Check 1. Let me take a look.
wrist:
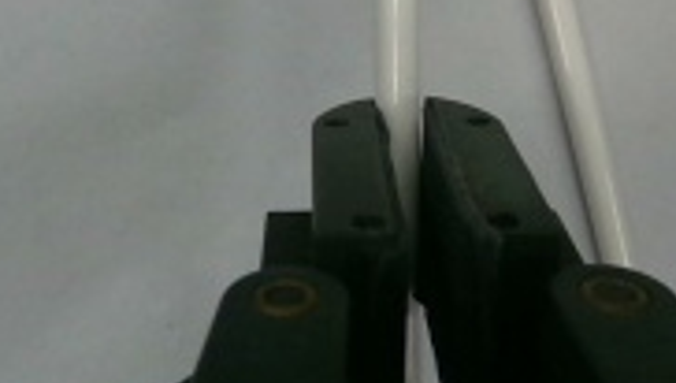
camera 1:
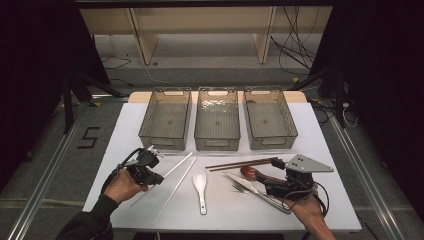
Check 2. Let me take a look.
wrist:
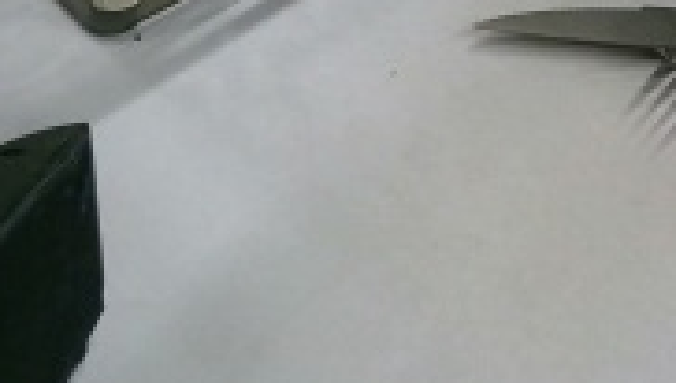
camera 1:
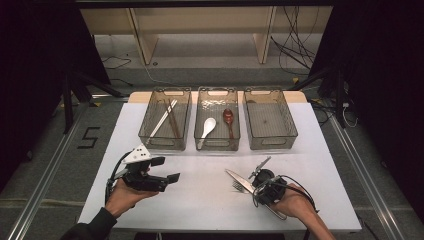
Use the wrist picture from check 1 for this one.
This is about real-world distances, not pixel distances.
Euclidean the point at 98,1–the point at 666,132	4.3 inches.
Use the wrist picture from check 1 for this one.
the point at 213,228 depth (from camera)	5.8 inches.
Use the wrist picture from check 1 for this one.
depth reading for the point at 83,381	5.8 inches.
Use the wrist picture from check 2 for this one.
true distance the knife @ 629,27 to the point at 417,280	5.1 inches.
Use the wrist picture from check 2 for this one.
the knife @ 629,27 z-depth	11.2 inches.
